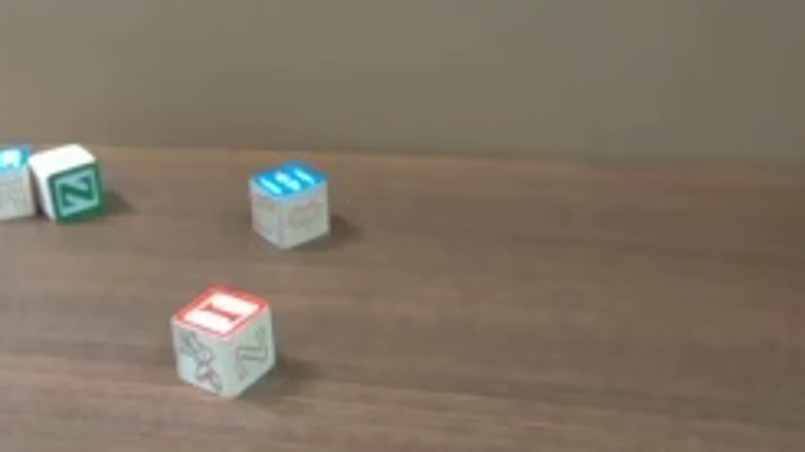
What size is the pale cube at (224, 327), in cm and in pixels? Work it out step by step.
Real size: about 4.2 cm
Edges: (224, 289), (224, 394)
Size in the image = 394 - 289 = 105 px
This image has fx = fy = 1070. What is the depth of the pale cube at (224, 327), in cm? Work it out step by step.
Distance = focal length * real size / size in the image = 1070 * 4.2 / 105 = 42.8 cm
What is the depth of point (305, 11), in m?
0.614
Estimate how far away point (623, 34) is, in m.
0.582
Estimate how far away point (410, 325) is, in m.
0.464
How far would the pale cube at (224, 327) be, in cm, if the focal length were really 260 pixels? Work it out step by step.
Distance = focal length * real size / size in the image = 260 * 4.2 / 105 = 10.4 cm
